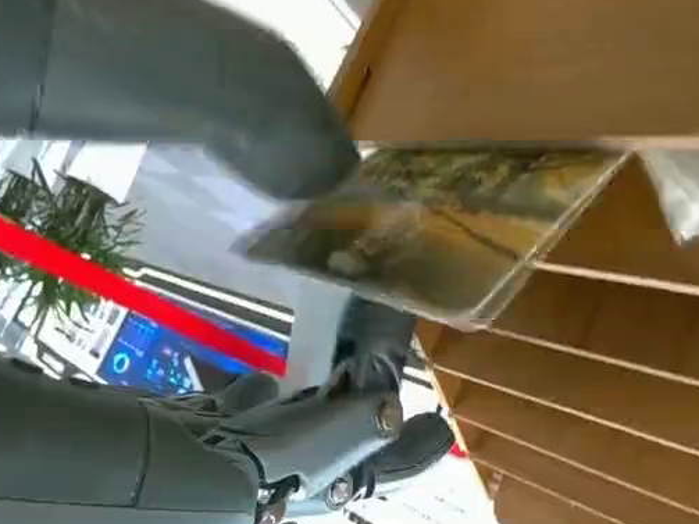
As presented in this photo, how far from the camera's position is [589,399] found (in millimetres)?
155

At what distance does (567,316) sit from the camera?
0.143 meters

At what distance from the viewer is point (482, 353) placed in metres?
0.179

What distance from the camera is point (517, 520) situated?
0.727 ft

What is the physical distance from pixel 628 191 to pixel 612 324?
0.101ft

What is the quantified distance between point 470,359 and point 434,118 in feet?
0.267

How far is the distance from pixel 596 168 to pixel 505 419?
0.113 m

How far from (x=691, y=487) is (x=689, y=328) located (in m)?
0.054

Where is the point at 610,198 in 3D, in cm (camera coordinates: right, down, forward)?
(5.4, -1.3, 12.6)

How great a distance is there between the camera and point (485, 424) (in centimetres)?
19.4

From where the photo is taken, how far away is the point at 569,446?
176 mm

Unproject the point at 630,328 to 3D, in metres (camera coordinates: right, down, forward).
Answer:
(0.062, 0.015, 0.134)

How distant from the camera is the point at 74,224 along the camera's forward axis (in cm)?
271.4

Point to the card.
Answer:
[431,227]

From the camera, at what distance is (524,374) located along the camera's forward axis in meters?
0.168
